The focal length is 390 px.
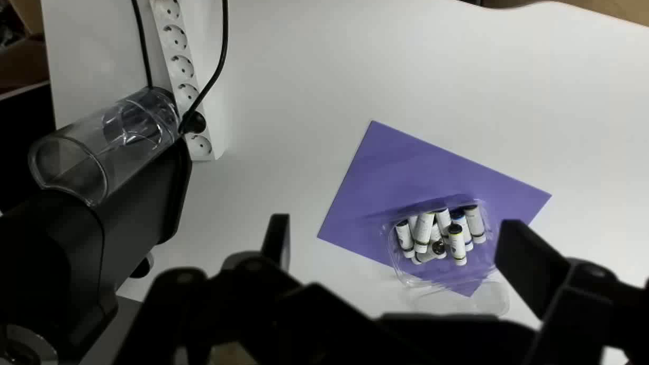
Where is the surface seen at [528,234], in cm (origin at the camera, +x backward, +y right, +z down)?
(-14.2, 7.4, 1.9)

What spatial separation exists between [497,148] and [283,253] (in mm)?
568

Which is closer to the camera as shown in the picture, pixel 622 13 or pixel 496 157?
pixel 622 13

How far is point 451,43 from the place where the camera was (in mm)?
552

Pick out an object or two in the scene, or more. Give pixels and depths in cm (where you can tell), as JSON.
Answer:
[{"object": "purple mat", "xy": [395, 170], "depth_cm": 65.7}, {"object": "white power strip", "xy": [186, 79], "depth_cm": 58.7}, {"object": "clear tank", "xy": [109, 138]}]

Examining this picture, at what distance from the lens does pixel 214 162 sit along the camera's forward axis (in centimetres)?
69.9

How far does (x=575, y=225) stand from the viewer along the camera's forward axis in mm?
663

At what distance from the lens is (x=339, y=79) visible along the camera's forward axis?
597 mm

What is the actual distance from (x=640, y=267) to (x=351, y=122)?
571 mm

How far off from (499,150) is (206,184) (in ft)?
1.679

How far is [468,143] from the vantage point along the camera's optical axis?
2.030 feet

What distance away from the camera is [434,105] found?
0.597 meters

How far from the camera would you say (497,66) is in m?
0.558

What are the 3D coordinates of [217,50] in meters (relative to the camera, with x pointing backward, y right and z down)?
(-0.599, -0.165, -0.203)

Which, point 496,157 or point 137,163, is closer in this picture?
point 137,163

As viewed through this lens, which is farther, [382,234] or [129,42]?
[382,234]

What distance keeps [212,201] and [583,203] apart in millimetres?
648

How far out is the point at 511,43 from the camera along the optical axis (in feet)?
1.779
